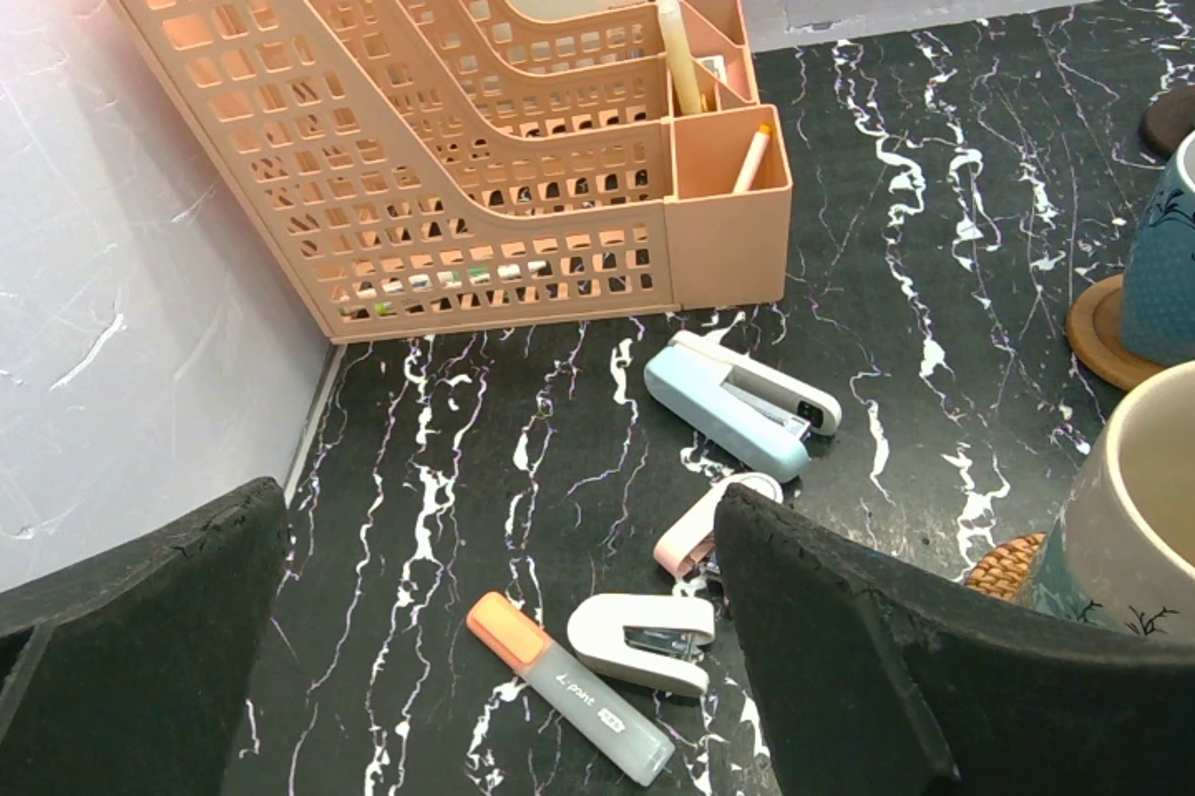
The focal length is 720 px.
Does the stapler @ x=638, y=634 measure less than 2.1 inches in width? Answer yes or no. Yes.
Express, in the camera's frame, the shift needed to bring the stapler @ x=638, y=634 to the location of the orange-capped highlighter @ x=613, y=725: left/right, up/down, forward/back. 0.5 inches left, 1.4 inches down and 0.6 inches back.
